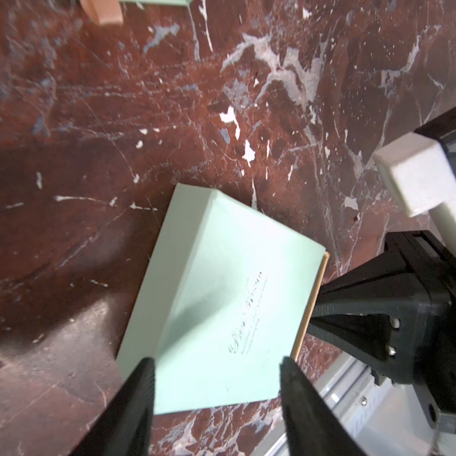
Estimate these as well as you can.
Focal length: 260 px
depth of the box seen at <227, 293>
Answer in m. Digits only.
0.116
How far to the left or right of where the gripper is pointing is the box seen at <227, 293>? Answer in m. Digits only. Count left as positive.
-0.005
Gripper-frame vertical error to the box seen at <227, 293>? Answer in m. Digits only. Count down as positive.
-0.011
